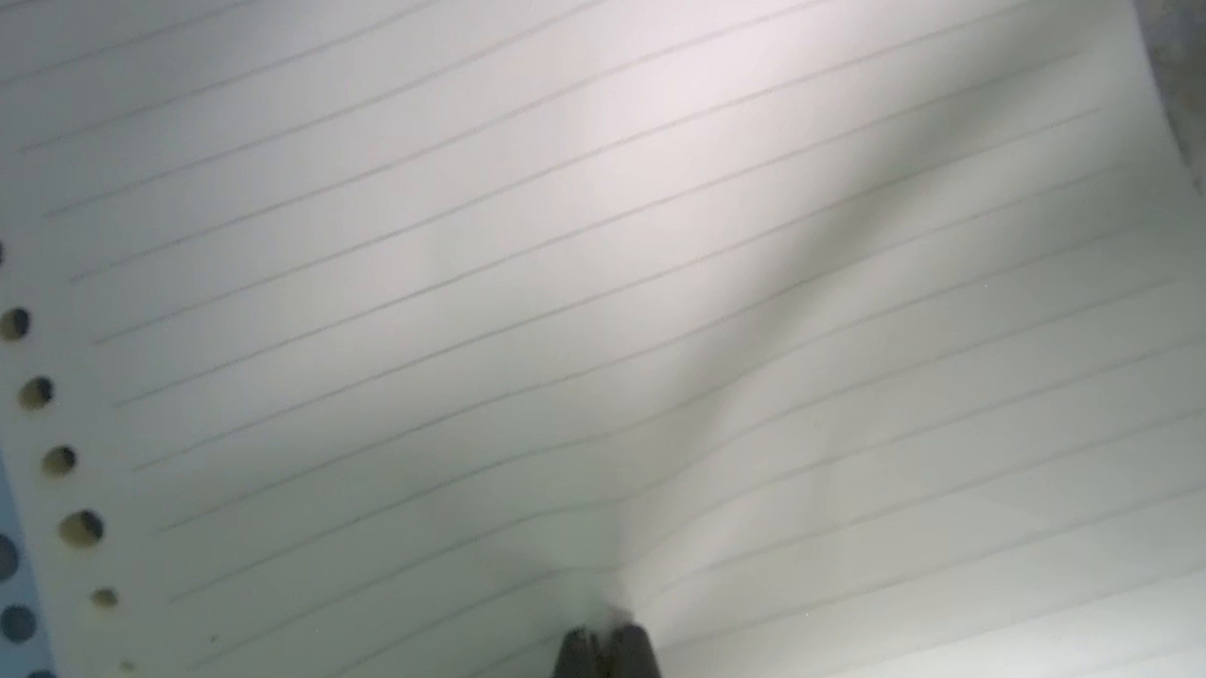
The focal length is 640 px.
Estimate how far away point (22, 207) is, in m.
0.084
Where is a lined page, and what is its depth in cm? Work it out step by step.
Position in the image: (582, 217)
Endpoints: (37, 572), (1193, 201)
Apparent size = sqrt((1193 - 37)^2 + (572 - 201)^2) = 1214 px
Real size: about 16.3 cm
Distance = focal length * real size / apparent size = 640 * 16.3 / 1214 = 8.6 cm
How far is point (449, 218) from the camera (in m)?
0.085
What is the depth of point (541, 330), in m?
0.086
